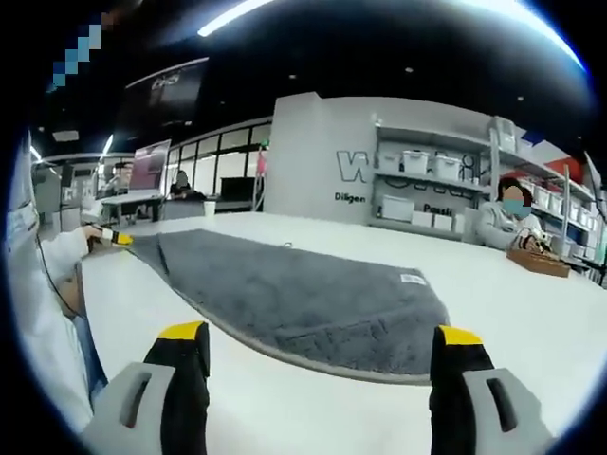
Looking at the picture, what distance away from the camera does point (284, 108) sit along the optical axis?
2806mm

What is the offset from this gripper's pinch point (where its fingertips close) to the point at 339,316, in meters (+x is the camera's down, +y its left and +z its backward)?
(0.042, -0.019, -0.105)

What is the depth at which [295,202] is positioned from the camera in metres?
3.06

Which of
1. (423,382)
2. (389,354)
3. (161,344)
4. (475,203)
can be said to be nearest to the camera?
(161,344)

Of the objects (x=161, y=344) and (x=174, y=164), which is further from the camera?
(x=174, y=164)

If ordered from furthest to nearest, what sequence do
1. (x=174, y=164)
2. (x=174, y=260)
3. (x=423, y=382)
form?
1. (x=174, y=164)
2. (x=174, y=260)
3. (x=423, y=382)

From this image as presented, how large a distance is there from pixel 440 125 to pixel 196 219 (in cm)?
311.0

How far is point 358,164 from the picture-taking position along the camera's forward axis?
8.883 ft

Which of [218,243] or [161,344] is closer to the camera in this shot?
[161,344]

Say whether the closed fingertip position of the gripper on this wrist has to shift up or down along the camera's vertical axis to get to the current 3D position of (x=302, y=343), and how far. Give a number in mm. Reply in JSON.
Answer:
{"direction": "down", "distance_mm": 50}

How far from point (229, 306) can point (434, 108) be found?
333.0 centimetres

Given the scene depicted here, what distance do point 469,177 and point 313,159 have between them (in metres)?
2.35

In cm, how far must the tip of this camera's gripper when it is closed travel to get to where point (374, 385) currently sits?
8.0

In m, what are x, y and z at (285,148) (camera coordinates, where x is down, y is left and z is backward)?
(-1.401, 0.467, -2.943)

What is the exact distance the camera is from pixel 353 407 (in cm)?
10.9

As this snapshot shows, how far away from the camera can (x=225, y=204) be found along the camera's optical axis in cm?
270.4

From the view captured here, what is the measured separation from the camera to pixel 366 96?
246.6 cm

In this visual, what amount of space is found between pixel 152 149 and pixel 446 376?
114.7 centimetres

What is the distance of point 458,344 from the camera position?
0.241 ft

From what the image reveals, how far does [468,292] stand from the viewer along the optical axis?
1.016ft

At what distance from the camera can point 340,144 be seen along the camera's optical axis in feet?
9.03

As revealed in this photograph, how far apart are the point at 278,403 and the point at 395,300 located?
22.3cm

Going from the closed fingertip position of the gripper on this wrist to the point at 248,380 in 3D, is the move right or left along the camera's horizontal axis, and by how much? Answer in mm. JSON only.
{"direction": "left", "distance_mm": 66}

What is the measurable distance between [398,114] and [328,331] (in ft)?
10.23

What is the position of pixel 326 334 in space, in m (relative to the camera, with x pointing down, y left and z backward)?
(0.104, -0.013, -0.197)

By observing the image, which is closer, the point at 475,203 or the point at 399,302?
the point at 399,302

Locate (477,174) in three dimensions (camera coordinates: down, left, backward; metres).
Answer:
(-0.869, -2.278, -2.029)
